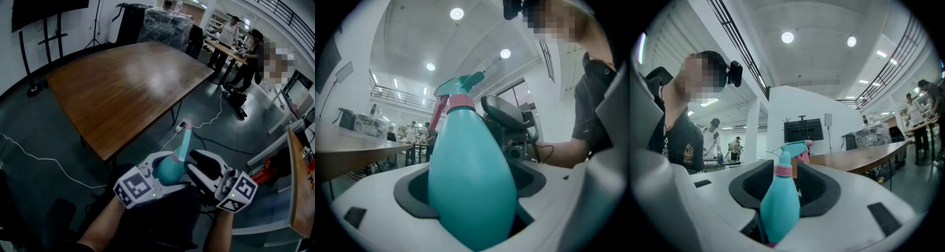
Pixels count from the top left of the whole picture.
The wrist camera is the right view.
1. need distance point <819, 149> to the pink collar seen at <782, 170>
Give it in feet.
8.0 ft
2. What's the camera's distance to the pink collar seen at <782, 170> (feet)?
0.3 ft
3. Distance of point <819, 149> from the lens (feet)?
7.1 ft
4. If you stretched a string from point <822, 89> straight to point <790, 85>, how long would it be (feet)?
7.4 ft
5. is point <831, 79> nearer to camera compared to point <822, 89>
Yes
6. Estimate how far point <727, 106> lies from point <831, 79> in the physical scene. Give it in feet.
19.9 ft
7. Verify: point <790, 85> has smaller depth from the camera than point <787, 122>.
No
